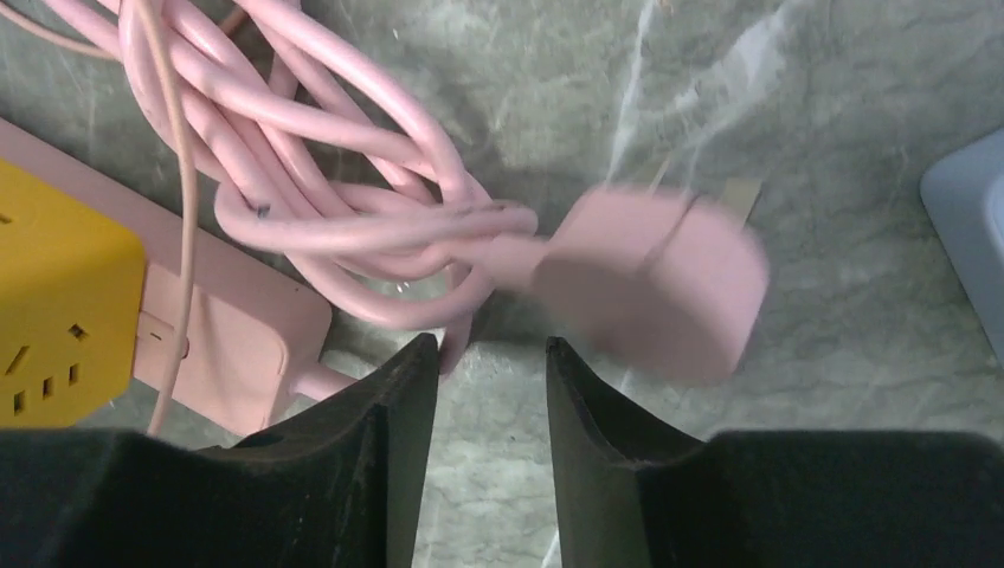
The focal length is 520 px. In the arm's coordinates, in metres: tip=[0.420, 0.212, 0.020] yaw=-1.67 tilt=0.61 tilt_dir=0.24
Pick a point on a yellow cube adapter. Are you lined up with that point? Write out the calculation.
Yellow cube adapter: pixel (71, 253)
Where the gripper would land, going straight down: (498, 335)
Gap right in the picture ≈ -0.094 m
Gap up in the picture ≈ 0.032 m
Picture right, in the arm's axes = (cos(yaw), sin(yaw)) = (cos(-1.67), sin(-1.67)) = (-0.099, -0.995)
Picture up, in the arm's axes = (-sin(yaw), cos(yaw)) = (0.995, -0.099)
Move = gap right × picture right + gap up × picture up = -0.094 × (-0.099, -0.995) + 0.032 × (0.995, -0.099) = (0.041, 0.090) m
Target = tip + move = (0.420, 0.212) + (0.041, 0.090) = (0.461, 0.302) m
Length of the move = √(0.041² + 0.090²) = 0.099 m
Lined up (within 0.02 m)? 0.099 ≥ 0.02, so no
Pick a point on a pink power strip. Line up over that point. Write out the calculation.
Pink power strip: pixel (259, 314)
Where the gripper would land, going straight down: (498, 335)
Gap right in the picture ≈ -0.059 m
Gap up in the picture ≈ 0.012 m
Picture right, in the arm's axes = (cos(yaw), sin(yaw)) = (cos(-1.67), sin(-1.67)) = (-0.099, -0.995)
Picture up, in the arm's axes = (-sin(yaw), cos(yaw)) = (0.995, -0.099)
Move = gap right × picture right + gap up × picture up = -0.059 × (-0.099, -0.995) + 0.012 × (0.995, -0.099) = (0.018, 0.058) m
Target = tip + move = (0.420, 0.212) + (0.018, 0.058) = (0.438, 0.270) m
Length of the move = √(0.018² + 0.058²) = 0.061 m
Lined up before the move (within 0.02 m)? 0.061 ≥ 0.02, so no
